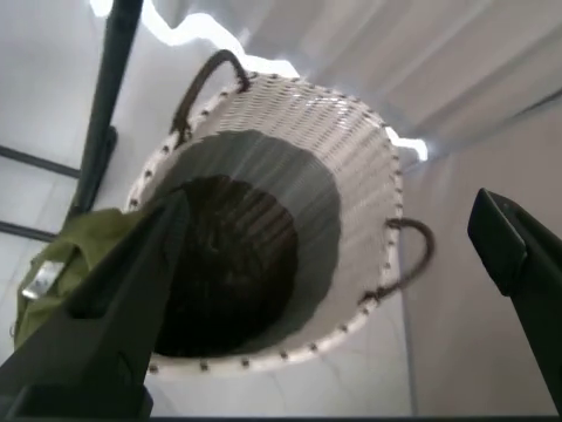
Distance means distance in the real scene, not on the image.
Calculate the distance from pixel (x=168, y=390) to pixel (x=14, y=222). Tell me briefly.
As the crow flies, pixel (x=168, y=390) to pixel (x=14, y=222) is 42.7 cm.
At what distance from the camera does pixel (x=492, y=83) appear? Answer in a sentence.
From the viewpoint of this photo, pixel (x=492, y=83) is 103.5 cm away.
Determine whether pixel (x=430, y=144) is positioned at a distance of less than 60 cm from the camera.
no
